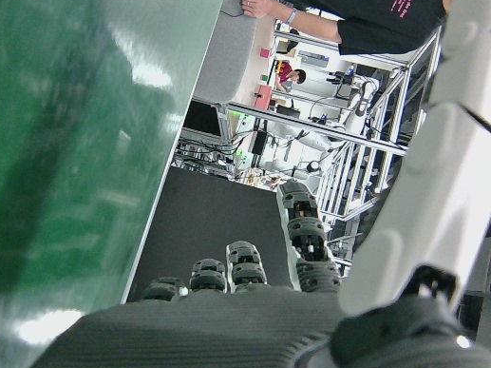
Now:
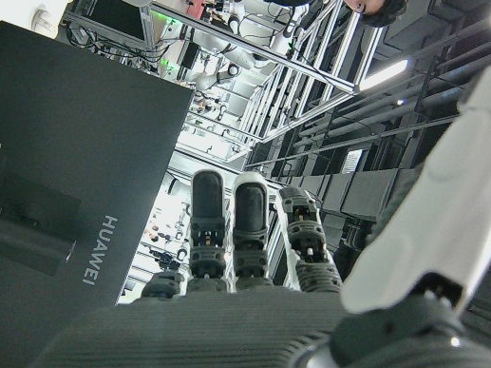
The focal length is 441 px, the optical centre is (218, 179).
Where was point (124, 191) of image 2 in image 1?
hidden
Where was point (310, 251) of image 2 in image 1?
on the gripper
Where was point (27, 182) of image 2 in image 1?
hidden
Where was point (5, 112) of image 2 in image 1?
hidden
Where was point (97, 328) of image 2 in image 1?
on the gripper
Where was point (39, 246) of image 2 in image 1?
out of view
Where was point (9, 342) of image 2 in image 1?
out of view
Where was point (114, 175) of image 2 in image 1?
hidden
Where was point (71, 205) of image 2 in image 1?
hidden
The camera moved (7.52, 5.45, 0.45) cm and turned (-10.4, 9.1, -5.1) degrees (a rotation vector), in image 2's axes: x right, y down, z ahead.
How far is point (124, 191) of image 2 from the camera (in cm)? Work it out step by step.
Same point in image 1: hidden, so can't triangulate
Depth ≈ 65.0 cm
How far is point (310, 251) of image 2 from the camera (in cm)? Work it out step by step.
Same point in image 1: it moves with the camera, so can't triangulate
Depth ≈ 18.4 cm
